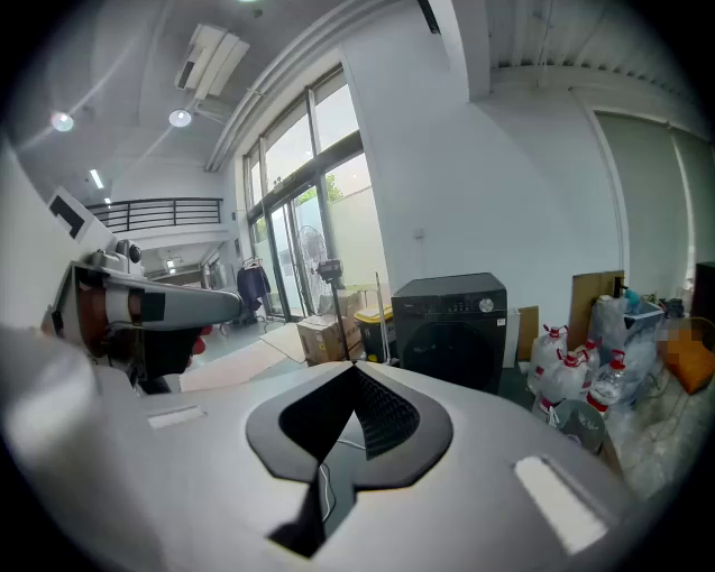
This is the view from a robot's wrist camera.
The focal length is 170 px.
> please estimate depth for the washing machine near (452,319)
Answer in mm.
Approx. 762 millimetres
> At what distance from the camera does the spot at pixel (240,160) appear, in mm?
Approx. 3330 millimetres
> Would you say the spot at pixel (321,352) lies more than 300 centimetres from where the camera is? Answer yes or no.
No
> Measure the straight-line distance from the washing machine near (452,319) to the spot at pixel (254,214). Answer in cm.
Approx. 438.4 centimetres
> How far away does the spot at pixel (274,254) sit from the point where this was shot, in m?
Approx. 3.308 metres
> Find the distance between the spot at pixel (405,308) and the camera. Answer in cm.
Approx. 89.9 centimetres
